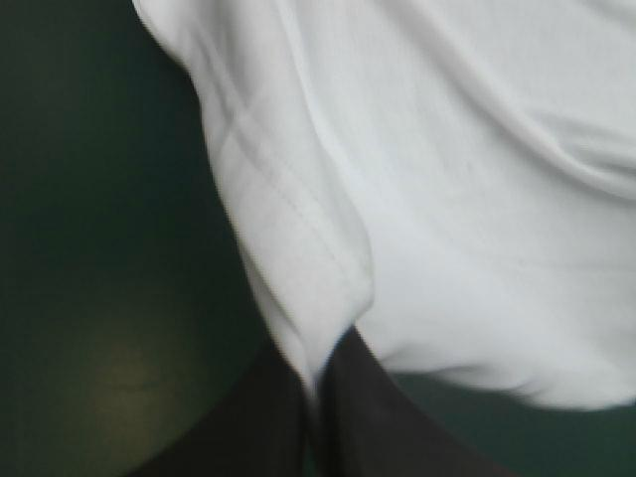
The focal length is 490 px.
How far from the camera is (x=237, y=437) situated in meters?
0.067

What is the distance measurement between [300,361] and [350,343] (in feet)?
0.037

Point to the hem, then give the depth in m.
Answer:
(309, 338), 0.101 m

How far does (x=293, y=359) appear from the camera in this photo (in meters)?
0.091

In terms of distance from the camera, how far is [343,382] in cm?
8.3

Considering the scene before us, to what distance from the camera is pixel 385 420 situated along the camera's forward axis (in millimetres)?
72

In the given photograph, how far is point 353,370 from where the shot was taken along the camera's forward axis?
0.286ft

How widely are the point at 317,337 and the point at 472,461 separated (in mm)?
45

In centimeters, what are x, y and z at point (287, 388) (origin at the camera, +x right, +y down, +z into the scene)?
(-0.4, 2.9, 8.2)

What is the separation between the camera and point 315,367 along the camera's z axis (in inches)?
3.99

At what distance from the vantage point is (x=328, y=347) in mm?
97

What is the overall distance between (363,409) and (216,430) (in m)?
0.022

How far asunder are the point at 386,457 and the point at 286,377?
27 mm

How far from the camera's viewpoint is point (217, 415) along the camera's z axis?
0.242 feet

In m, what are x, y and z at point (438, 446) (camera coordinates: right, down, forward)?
(0.016, 0.031, 0.065)
